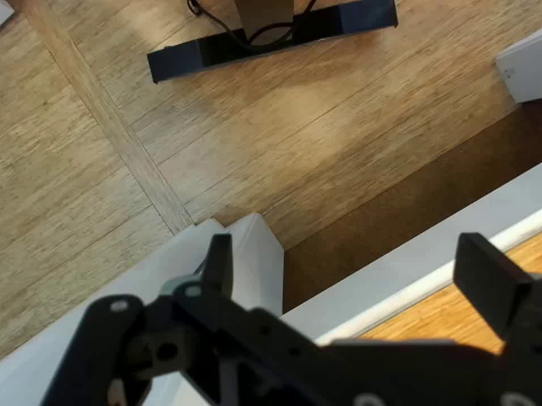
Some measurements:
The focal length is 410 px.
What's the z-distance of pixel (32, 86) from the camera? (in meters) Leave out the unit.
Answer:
1.182
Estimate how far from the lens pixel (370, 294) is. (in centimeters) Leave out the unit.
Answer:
51.4
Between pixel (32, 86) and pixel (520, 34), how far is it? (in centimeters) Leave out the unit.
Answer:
134.8
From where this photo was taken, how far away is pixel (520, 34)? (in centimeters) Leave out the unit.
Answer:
110.5
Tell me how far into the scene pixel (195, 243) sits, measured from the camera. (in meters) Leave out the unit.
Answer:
0.920
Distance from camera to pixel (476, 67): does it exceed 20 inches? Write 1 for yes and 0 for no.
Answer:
1
